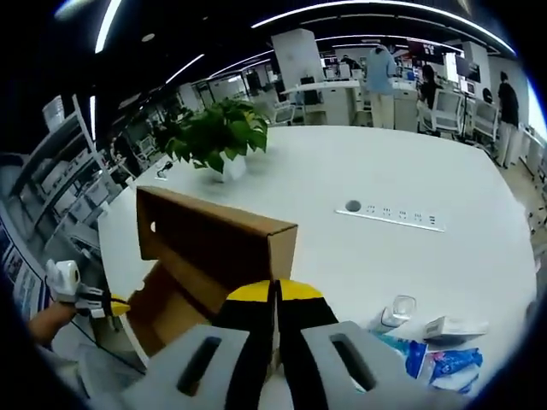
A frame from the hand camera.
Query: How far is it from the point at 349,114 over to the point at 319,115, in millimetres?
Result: 1185 mm
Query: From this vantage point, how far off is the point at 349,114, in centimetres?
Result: 258.9 cm
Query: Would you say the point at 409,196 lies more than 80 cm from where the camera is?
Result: No
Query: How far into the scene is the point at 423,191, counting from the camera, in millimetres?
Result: 369 mm
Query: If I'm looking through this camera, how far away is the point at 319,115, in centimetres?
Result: 364.3 cm
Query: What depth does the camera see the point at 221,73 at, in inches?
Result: 185.9 in
